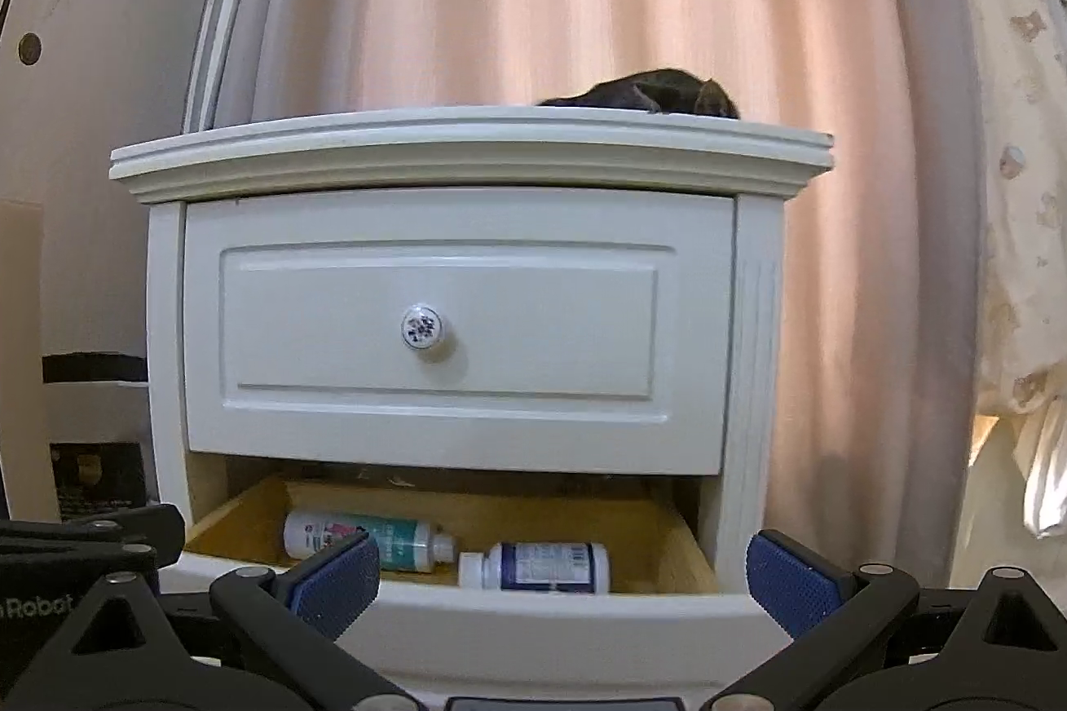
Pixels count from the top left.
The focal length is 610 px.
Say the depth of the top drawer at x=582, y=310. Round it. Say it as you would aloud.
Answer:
Fifteen inches.
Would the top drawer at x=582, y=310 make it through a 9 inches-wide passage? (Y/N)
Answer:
Y.
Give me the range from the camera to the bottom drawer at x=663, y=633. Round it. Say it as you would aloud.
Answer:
Nine inches.
